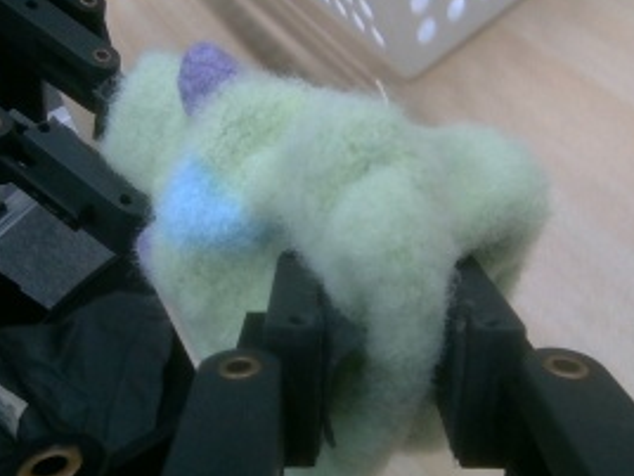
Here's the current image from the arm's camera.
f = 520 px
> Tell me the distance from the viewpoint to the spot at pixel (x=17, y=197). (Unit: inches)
Close to 50.3 inches.
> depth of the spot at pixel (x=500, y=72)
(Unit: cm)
Approximately 21.2 centimetres.
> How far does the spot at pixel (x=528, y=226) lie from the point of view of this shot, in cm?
Its depth is about 9.4 centimetres.
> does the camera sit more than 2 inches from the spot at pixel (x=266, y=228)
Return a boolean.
true
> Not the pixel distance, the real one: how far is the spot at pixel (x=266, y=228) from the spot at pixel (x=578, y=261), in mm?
Close to 120 millimetres.
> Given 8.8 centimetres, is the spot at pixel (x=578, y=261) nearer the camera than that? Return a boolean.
false
